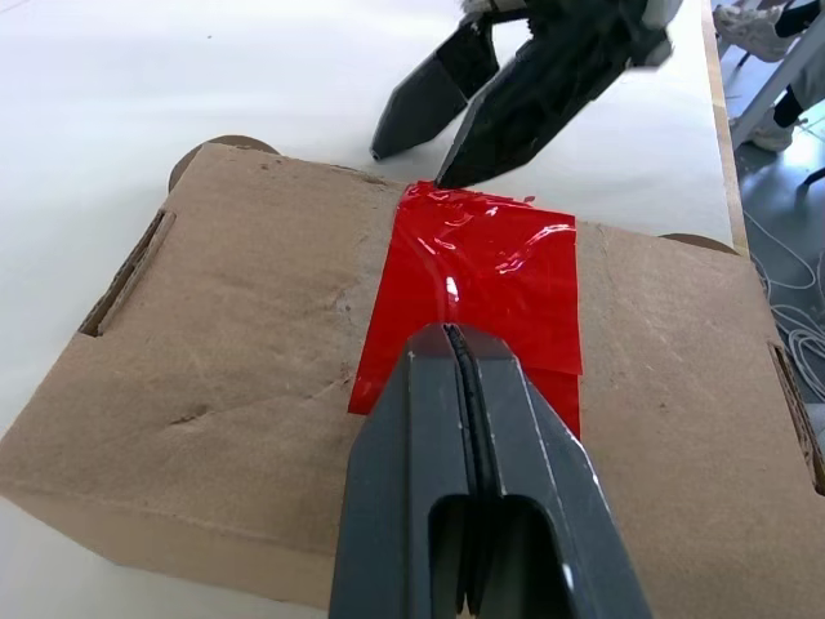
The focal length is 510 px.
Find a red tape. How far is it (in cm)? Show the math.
Pixel: (498, 257)
Opposite edges: (377, 296), (577, 315)
Apparent size = sqrt((577 - 377)**2 + (315 - 296)**2) = 201 px
Actual size ~ 4.4 cm
Depth = focal length * actual size / apparent size = 510 * 4.4 / 201 = 11.2 cm
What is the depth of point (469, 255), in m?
0.118
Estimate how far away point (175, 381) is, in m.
0.098
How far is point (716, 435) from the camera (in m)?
0.107
